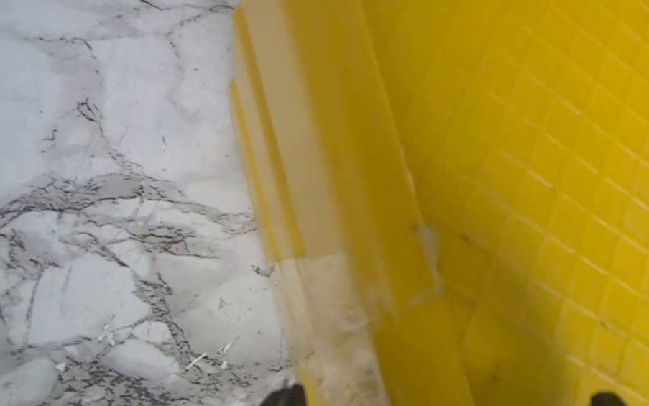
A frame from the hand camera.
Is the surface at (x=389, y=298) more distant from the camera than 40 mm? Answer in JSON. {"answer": true}
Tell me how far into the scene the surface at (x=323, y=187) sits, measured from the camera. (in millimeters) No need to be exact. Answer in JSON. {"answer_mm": 94}
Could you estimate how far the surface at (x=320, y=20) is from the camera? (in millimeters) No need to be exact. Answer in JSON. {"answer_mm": 89}
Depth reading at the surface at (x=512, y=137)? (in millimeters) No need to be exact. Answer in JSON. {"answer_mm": 95}
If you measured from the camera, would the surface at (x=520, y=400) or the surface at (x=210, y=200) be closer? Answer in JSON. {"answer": "surface at (x=520, y=400)"}
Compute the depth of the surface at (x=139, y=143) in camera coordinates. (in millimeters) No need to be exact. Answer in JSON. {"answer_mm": 302}
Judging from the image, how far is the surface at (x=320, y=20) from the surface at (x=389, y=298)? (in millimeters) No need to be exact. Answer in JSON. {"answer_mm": 49}
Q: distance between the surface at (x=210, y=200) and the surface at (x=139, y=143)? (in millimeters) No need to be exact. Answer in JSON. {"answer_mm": 48}
